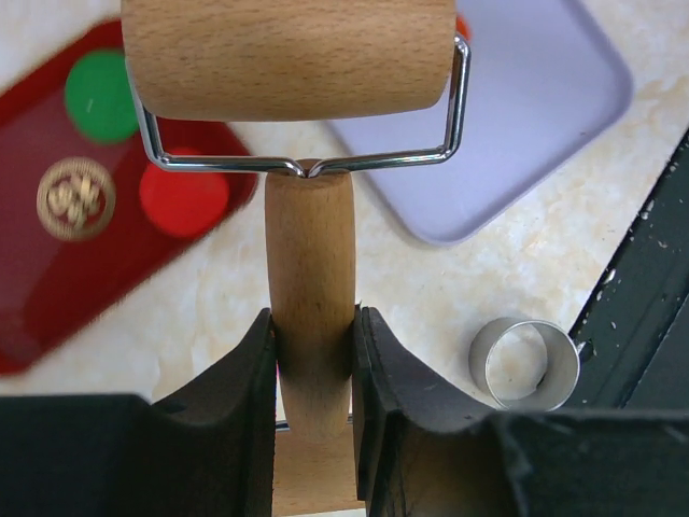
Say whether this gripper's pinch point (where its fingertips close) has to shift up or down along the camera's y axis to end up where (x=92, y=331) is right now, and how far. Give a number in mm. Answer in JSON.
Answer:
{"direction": "down", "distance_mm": 34}

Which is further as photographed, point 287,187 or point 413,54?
point 287,187

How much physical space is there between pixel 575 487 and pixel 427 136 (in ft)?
1.163

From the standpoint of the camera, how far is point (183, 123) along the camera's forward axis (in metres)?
0.339

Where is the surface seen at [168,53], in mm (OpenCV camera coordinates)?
(-31, -36, 79)

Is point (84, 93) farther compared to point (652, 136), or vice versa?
point (652, 136)

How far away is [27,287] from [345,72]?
0.336 m

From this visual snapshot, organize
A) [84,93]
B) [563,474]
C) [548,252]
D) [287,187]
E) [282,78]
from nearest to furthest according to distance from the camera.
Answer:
[563,474], [282,78], [287,187], [84,93], [548,252]

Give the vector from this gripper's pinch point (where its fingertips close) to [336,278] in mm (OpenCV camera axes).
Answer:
(5, -14, -31)

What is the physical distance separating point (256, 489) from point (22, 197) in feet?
1.113

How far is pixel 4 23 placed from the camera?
32.7cm

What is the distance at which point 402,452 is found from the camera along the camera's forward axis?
6.4 cm

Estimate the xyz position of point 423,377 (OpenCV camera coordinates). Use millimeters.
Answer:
(16, 24, 94)

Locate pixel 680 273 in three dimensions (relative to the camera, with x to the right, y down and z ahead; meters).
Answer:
(0.273, 0.012, 0.388)

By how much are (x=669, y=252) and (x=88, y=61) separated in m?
0.472

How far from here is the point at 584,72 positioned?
383 millimetres

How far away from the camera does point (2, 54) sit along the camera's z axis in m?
0.326

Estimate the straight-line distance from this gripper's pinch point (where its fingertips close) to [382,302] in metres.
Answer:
0.212

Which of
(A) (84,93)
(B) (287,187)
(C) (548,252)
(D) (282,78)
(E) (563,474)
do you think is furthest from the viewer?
(C) (548,252)

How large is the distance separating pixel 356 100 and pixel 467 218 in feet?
0.966

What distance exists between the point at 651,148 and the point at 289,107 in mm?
405

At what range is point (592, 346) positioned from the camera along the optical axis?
1.238 ft

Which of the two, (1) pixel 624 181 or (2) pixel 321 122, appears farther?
(1) pixel 624 181

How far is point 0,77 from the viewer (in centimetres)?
32.6

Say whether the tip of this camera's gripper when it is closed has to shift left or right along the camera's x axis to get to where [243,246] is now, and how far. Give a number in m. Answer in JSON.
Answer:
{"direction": "left", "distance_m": 0.068}

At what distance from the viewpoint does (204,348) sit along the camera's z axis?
1.112ft

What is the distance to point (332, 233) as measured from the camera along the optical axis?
0.112m
